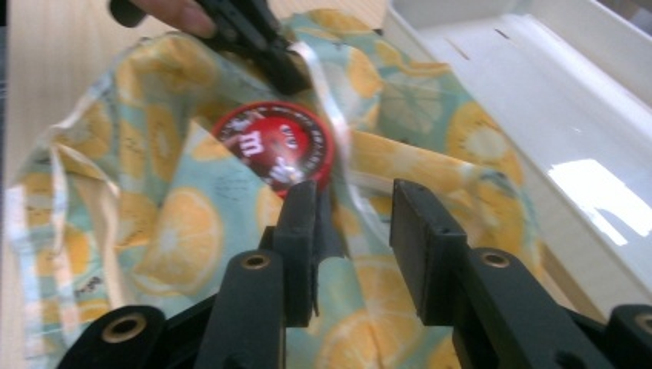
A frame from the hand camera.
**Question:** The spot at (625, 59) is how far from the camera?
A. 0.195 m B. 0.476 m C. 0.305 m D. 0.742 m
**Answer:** C

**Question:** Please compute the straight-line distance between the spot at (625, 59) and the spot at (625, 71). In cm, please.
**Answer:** 1.1 cm

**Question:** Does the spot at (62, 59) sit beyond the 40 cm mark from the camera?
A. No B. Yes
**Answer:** A

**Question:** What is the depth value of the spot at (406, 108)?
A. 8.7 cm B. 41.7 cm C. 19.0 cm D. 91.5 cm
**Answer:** C

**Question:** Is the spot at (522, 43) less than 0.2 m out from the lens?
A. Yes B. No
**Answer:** B

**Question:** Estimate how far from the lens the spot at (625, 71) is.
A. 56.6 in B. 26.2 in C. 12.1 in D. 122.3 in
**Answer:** C

